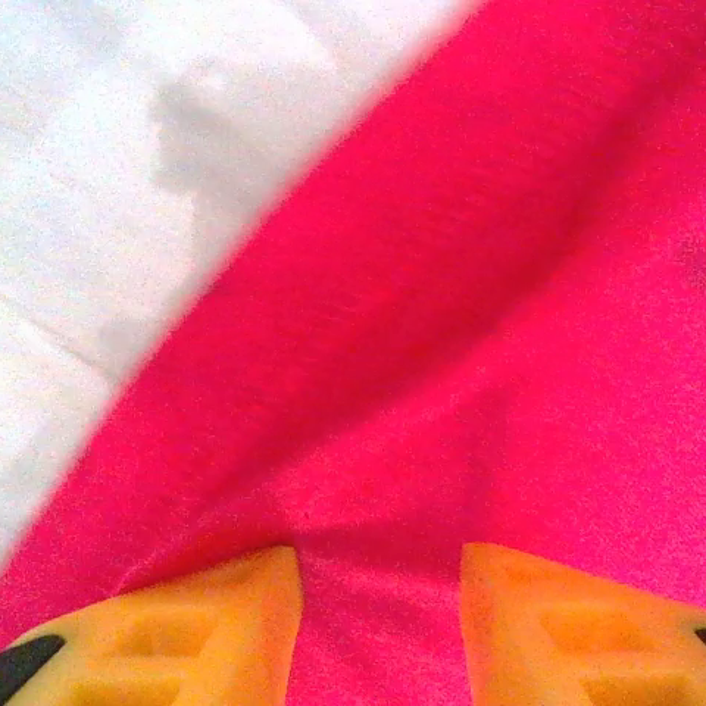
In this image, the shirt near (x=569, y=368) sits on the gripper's right.
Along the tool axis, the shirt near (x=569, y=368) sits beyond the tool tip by 0.4 inches.
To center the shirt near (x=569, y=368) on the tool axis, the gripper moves 1.2 inches right and 1.3 inches up.
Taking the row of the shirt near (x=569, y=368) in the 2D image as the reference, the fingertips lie below it.
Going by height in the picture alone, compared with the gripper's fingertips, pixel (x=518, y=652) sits lower.
